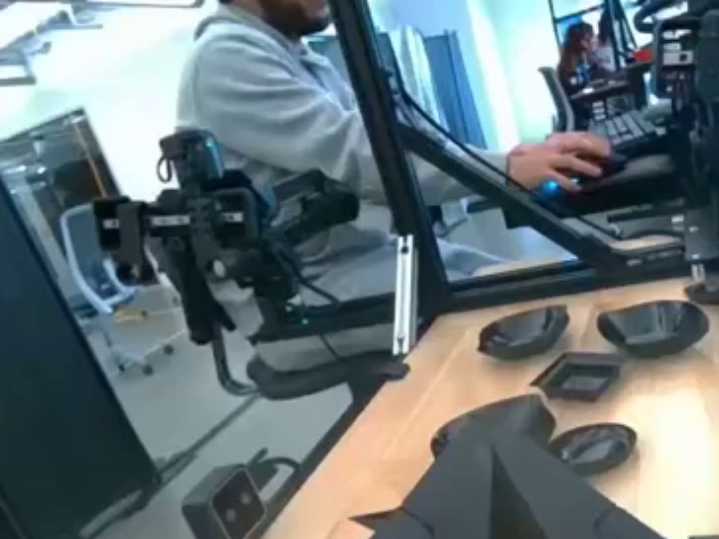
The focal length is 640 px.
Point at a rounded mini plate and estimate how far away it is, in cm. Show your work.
Position in the image: (660, 328)
Opposite edges: (607, 340), (705, 318)
Size in the image = sqrt((705 - 607)^2 + (340 - 318)^2) = 100 px
True size: about 8.3 cm
Depth = focal length * true size / size in the image = 640 * 8.3 / 100 = 53.1 cm
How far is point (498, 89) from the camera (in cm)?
412.7
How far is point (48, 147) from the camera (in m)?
3.418
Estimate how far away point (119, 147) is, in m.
3.908
